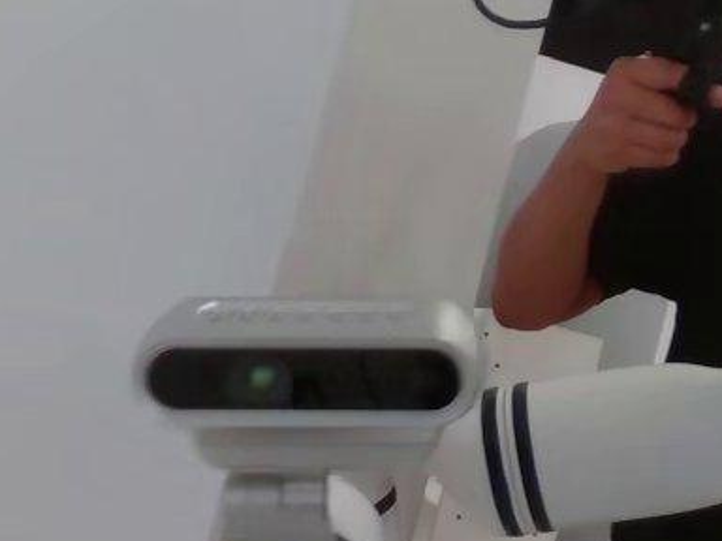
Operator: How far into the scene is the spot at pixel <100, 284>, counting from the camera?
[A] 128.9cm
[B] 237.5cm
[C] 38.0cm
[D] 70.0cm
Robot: D
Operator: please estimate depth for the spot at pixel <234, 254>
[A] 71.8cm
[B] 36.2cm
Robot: A
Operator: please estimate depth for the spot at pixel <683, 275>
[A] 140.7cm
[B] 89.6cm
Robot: B
